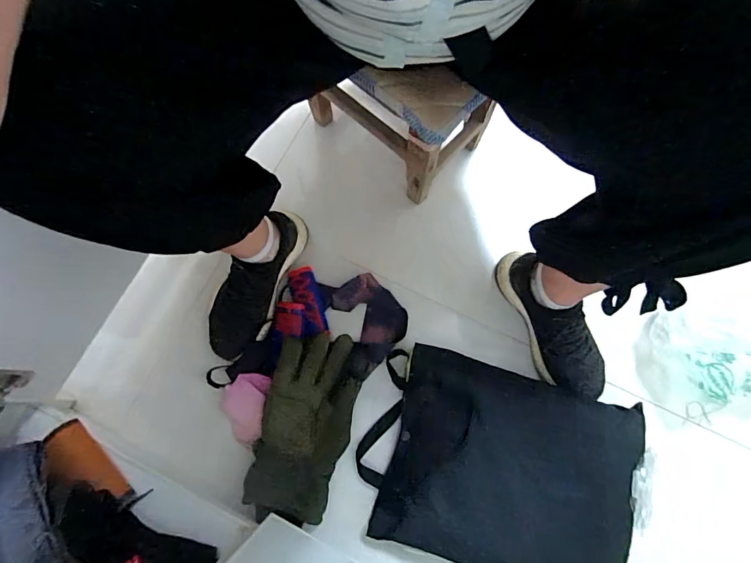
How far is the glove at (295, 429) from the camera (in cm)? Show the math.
Edge pixels: (342, 334), (292, 518)
Actual size ≈ 27.4 cm
Size in pixels = √((342 − 292)² + (518 − 334)²) = 191 px
Focal length ≈ 430 px
Distance = focal length × actual size / size in pixels = 430 × 27.4 / 191 = 61.7 cm
